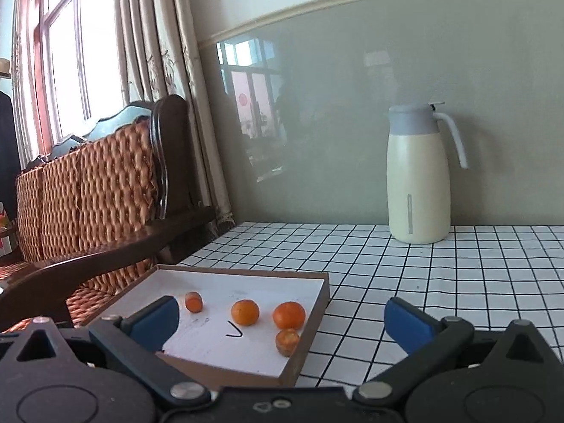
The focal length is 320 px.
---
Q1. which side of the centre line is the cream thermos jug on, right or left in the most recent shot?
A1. Right.

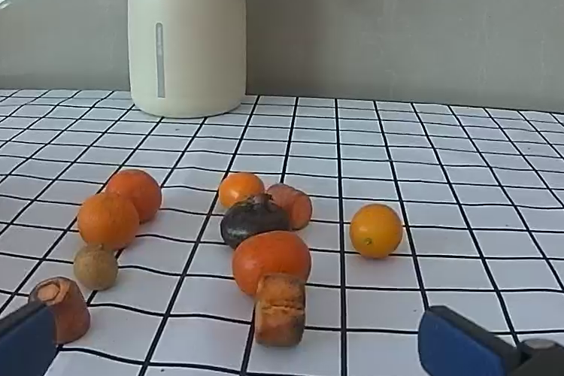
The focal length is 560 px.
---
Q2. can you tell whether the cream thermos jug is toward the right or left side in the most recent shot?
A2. Left.

